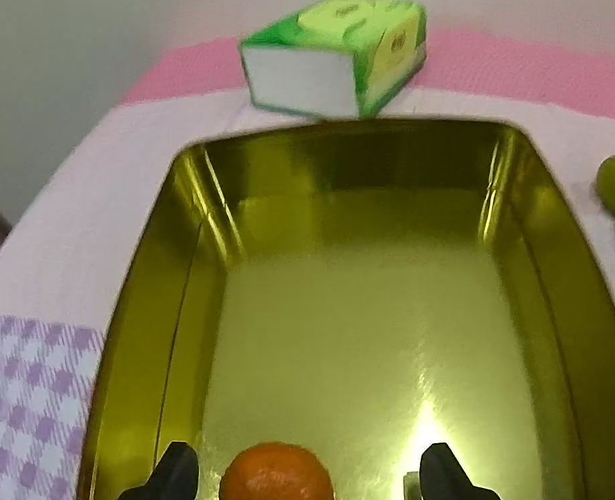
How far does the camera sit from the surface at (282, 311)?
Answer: Roughly 18.4cm.
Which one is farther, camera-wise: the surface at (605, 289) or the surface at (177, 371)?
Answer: I'd go with the surface at (177, 371).
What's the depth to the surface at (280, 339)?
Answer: I'd estimate 17.5cm.
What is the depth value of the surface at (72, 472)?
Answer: I'd estimate 14.6cm.
